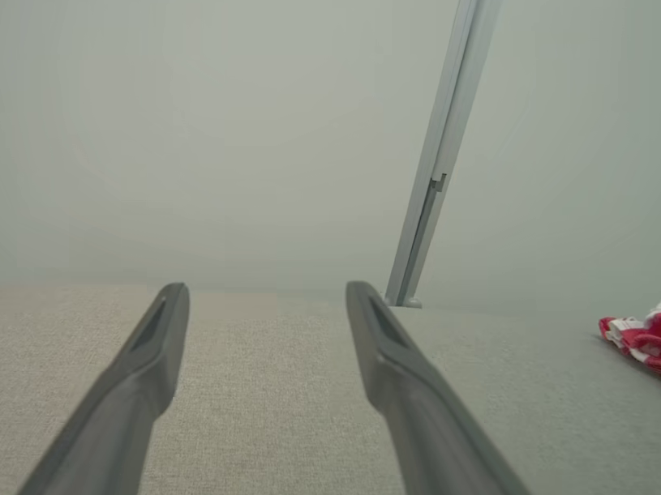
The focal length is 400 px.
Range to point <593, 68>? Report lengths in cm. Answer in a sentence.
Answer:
Point <593, 68> is at a depth of 74.5 cm.
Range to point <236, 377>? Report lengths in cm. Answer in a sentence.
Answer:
Point <236, 377> is at a depth of 31.8 cm.
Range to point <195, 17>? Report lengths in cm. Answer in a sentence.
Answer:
Point <195, 17> is at a depth of 59.8 cm.
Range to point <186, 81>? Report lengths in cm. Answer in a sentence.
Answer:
Point <186, 81> is at a depth of 62.5 cm.
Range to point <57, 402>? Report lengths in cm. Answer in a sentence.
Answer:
Point <57, 402> is at a depth of 25.6 cm.
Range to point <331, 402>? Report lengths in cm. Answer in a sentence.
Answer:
Point <331, 402> is at a depth of 31.0 cm.
